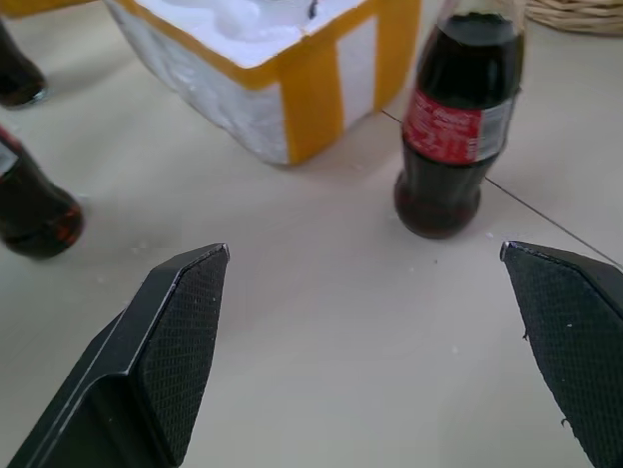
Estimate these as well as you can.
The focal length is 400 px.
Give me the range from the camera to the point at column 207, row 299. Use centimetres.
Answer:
8.4 centimetres, roughly.
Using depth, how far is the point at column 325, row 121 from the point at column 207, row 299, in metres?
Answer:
It's about 0.228 metres.
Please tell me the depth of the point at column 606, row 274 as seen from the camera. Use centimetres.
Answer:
About 7.2 centimetres from the camera.
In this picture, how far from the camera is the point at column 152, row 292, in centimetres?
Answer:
It's 6.9 centimetres away.
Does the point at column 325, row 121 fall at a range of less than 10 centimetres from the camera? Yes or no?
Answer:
no
